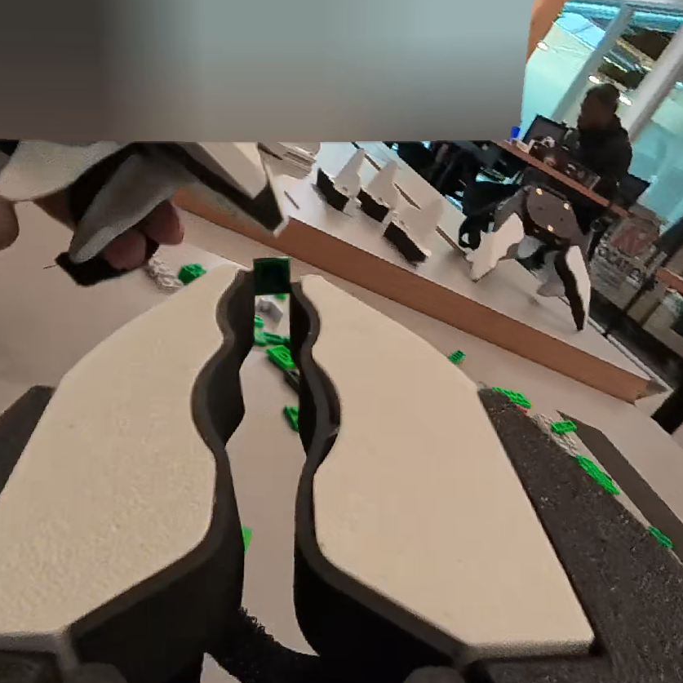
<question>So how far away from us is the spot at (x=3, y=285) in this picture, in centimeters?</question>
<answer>Somewhere near 28.6 centimeters.</answer>
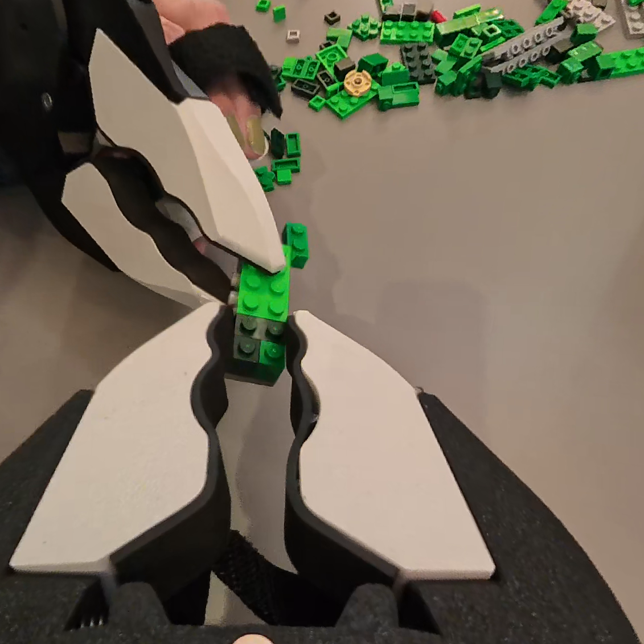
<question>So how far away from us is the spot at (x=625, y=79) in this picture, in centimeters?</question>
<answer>Somewhere near 29.8 centimeters.</answer>
